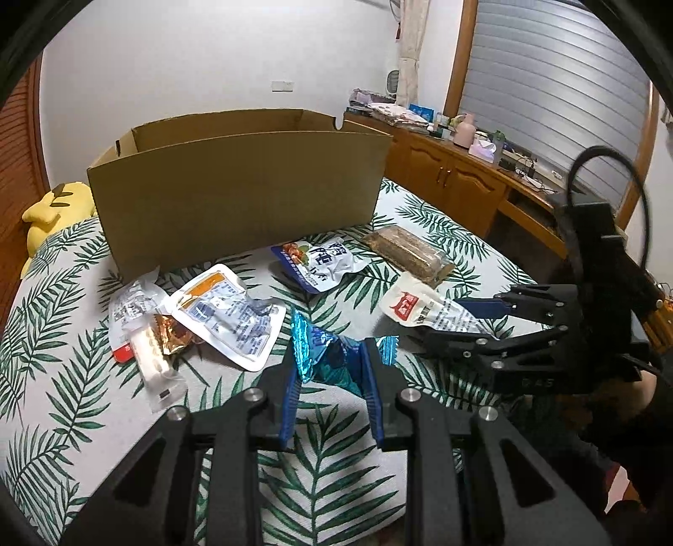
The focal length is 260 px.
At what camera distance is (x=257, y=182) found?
0.212 meters

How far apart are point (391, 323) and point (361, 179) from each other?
165 mm

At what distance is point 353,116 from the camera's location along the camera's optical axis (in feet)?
6.233

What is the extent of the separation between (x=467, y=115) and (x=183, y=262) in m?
1.789

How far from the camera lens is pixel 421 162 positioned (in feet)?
4.868

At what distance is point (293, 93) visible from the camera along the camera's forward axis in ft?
5.441

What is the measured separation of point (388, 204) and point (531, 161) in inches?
58.03

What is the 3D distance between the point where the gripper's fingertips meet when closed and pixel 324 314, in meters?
0.084

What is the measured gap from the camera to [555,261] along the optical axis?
1.029m

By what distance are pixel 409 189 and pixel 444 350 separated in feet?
5.477

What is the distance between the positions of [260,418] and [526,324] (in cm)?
29.5

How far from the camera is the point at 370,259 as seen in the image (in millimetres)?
282

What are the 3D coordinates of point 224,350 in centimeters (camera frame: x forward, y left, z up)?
(16.1, 7.6, -4.9)

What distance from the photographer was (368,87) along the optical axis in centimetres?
188.7

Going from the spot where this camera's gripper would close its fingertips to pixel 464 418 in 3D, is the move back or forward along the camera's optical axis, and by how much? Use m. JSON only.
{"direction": "back", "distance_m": 0.064}

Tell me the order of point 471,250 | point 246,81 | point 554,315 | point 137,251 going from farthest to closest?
point 246,81
point 471,250
point 137,251
point 554,315

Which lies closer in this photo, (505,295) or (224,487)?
(224,487)

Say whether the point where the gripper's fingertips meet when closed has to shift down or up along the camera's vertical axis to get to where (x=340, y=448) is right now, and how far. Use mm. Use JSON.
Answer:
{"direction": "down", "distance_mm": 68}

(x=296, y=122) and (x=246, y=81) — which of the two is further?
(x=246, y=81)

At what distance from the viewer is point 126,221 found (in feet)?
0.526

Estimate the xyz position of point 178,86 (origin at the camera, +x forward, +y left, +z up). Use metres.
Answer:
(1.159, 1.075, 1.330)

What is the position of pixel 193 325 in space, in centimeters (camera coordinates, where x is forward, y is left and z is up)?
(15.8, 9.8, -3.2)

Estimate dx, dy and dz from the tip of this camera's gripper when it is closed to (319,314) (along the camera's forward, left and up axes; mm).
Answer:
(83, 12, 5)

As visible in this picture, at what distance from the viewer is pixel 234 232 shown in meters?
0.236

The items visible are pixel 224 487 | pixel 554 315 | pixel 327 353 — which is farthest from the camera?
pixel 554 315

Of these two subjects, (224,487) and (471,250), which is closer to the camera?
(224,487)

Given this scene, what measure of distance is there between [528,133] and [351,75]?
4.986 ft
